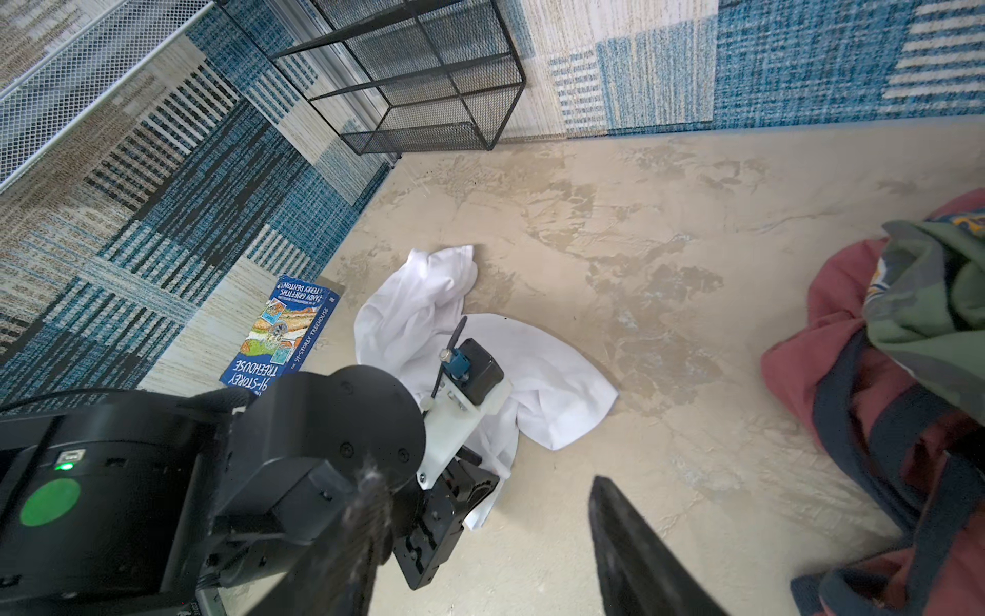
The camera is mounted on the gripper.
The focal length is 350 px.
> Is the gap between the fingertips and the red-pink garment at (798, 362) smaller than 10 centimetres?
no
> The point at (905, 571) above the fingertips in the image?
no
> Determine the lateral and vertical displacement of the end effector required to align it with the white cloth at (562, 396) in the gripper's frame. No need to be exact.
7 centimetres right / 12 centimetres down
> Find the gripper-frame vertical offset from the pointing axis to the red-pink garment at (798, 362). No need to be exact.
5 centimetres down
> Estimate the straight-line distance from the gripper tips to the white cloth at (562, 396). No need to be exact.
23 centimetres
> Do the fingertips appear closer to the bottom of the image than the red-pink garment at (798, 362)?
yes
